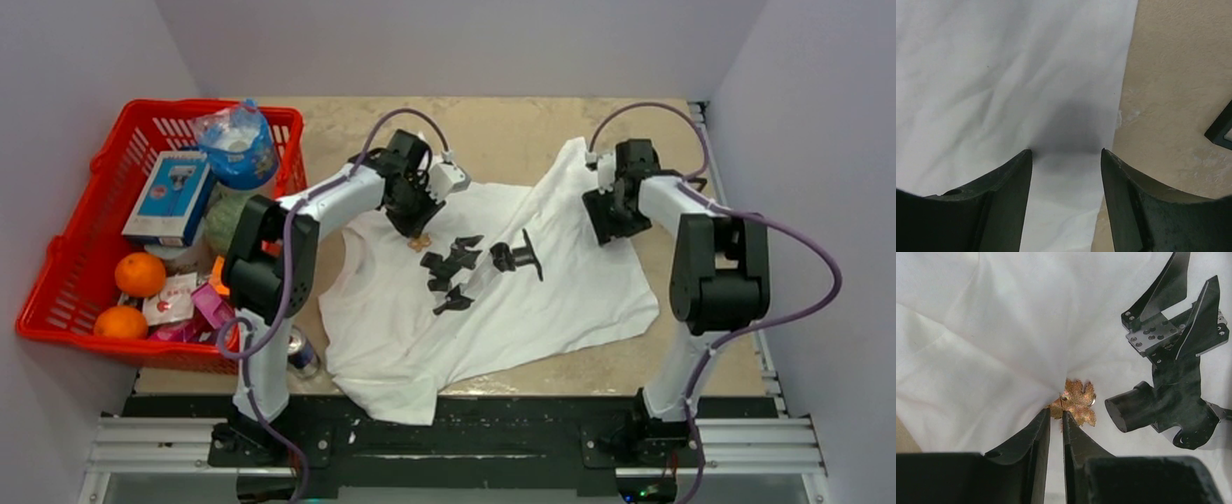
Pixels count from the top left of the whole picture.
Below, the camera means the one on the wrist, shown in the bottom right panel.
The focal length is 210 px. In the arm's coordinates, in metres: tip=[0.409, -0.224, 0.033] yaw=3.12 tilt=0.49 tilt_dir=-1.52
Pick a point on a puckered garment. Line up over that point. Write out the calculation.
Puckered garment: at (1000, 325)
Going straight down, the gripper lands at: (1056, 411)
Offset right in the image ~ -0.032 m
Offset up in the image ~ 0.061 m
Image right, in the arm's axes = (cos(yaw), sin(yaw)) = (cos(3.12), sin(3.12)) = (-1.000, 0.022)
Image up, in the arm's axes = (-sin(yaw), cos(yaw)) = (-0.022, -1.000)
Move = offset right * image right + offset up * image up = -0.032 * (-1.000, 0.022) + 0.061 * (-0.022, -1.000) = (0.031, -0.062) m
Goal = tip + move = (0.409, -0.224) + (0.031, -0.062) = (0.440, -0.286) m
Distance to move = sqrt(0.031**2 + (-0.062)**2) = 0.069 m
Already lined up (within 0.02 m)? 0.069 >= 0.02, so no
